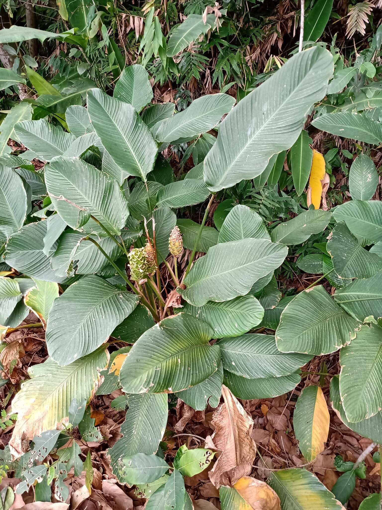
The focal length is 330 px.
Q1. Of the brown dried leaf at pixel (231, 441) and the yellow withered leaf at pixel (315, 180), which is a longer way from the camera?
A1. yellow withered leaf

Q2. Of the point at (381, 131) and the point at (60, 391), which is a longer way from the camera?
A2. point at (381, 131)

Q3. Of the point at (255, 52) and the yellowing leaf at pixel (311, 421), which is a longer way from the camera?
A3. point at (255, 52)

Q4. How far back from the lens is the point at (273, 201) in centimeters? Leave out the unit.
A4. 129.3

Q5. How far do you reckon the yellow withered leaf at pixel (315, 180) is from the brown dried leaf at pixel (231, 441) in centimeters? Leave out the unit.
A5. 91.6

Q6. what is distance between the yellowing leaf at pixel (311, 421) and the point at (255, 52)
Measure in centimeters. Leave out the unit.
A6. 133.9

